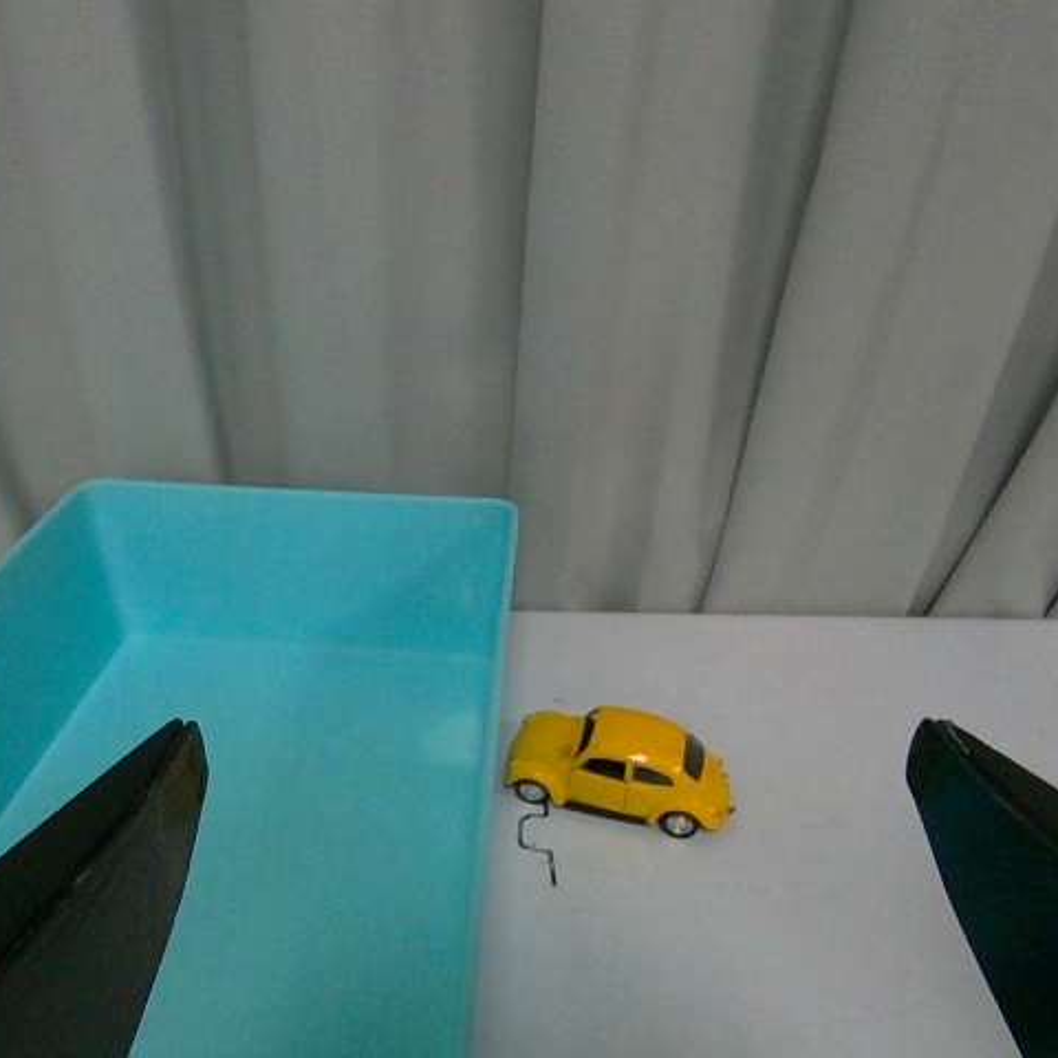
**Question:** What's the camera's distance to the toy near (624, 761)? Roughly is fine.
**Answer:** 394 mm

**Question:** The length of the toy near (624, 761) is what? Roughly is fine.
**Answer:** 101 mm

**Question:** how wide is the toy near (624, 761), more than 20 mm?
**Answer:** yes

